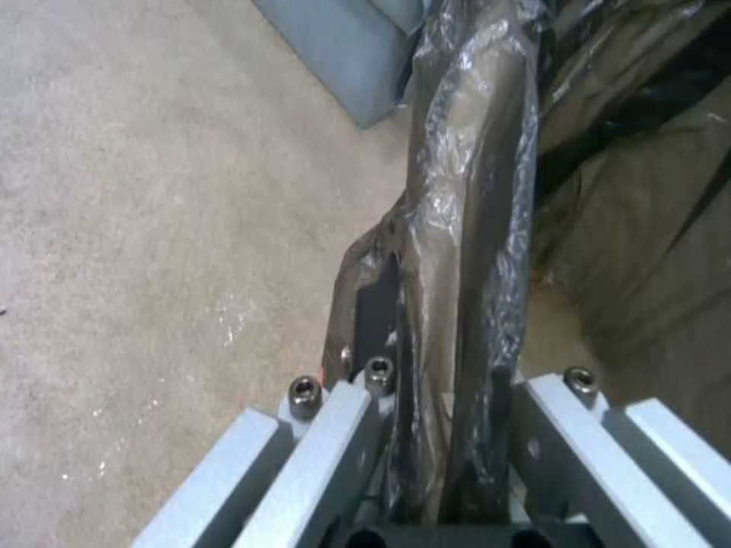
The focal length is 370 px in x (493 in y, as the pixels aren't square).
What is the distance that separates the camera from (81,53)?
0.533m

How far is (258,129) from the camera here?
0.598 meters

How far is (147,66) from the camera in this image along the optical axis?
1.863 ft

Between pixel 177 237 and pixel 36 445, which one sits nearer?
pixel 36 445

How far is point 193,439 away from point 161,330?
0.338 feet

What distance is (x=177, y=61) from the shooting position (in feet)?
1.946

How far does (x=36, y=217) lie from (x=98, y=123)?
129mm

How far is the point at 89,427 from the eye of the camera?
37.0cm

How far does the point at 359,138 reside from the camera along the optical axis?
675mm

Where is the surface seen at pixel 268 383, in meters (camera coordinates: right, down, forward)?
(-0.116, 0.093, 0.450)

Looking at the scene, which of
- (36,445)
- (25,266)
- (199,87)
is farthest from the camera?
(199,87)

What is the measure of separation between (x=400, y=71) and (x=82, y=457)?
52.7 cm

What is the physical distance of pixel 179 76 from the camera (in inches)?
22.96

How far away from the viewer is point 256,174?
0.563m

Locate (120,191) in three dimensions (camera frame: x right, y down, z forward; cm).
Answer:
(-31.3, -8.6, 47.6)

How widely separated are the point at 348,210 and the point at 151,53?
358mm

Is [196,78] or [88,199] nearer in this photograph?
[88,199]
